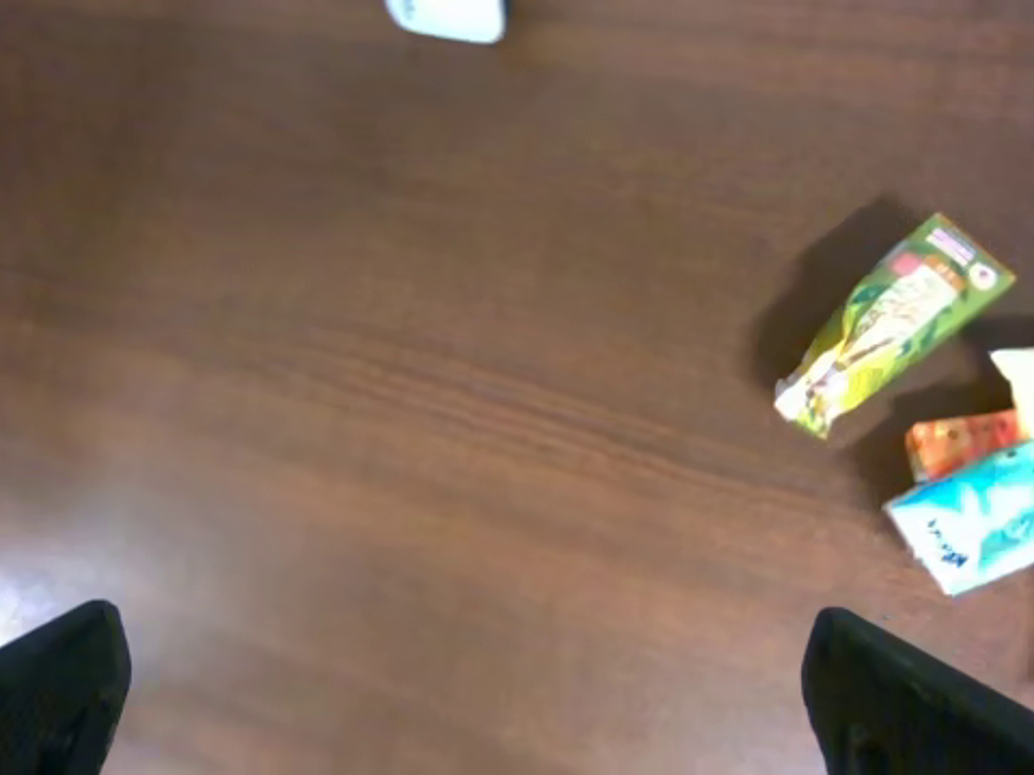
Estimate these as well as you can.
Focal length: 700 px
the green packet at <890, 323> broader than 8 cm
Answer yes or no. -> No
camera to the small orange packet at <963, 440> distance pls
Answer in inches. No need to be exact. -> 15 in
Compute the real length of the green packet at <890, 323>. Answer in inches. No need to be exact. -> 6 in
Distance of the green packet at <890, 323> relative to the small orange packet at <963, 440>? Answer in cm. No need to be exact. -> 8 cm
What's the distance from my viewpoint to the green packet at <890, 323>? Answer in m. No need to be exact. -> 0.38 m
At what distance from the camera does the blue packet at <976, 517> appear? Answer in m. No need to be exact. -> 0.35 m
